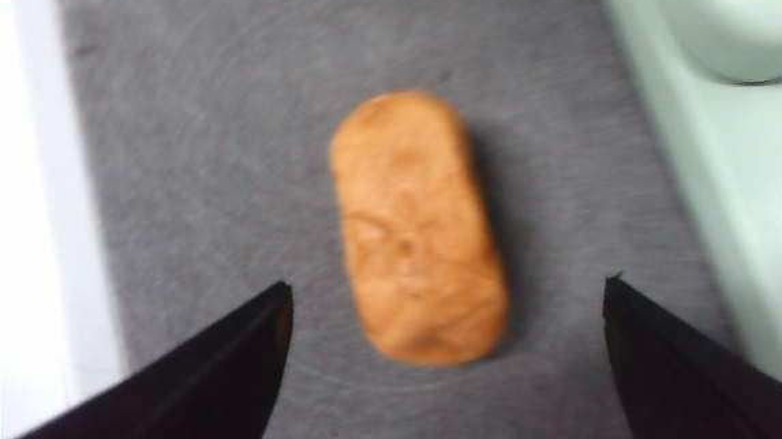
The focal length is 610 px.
**What's the real length of the potato at pixel (416, 224), longest dimension? Answer in mm. Number only.**
91

**Edge to edge, how wide is the potato at pixel (416, 224)? Answer in mm. Number only.**
47

**Guess how far the potato at pixel (416, 224) is from the lens. Answer in mm. Number only.**
192

